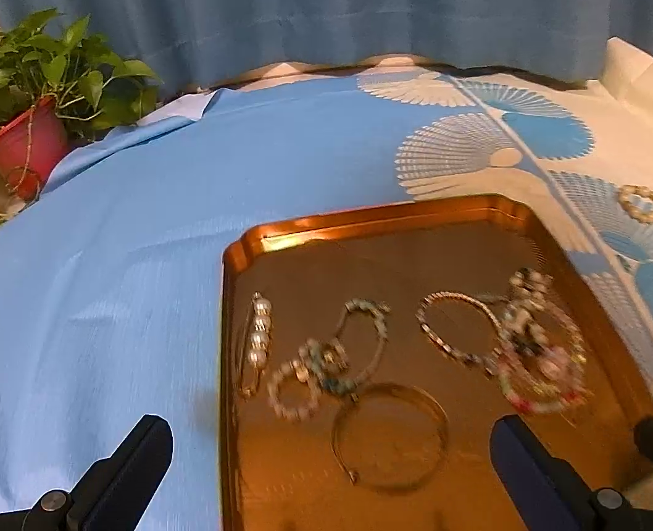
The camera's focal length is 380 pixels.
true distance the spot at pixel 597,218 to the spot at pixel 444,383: 24.1 cm
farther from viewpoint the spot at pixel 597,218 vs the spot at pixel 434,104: the spot at pixel 434,104
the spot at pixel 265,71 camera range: 64.6 cm
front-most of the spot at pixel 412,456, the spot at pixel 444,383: the spot at pixel 412,456
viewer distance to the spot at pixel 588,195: 32.3 cm
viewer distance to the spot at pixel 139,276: 30.8 cm
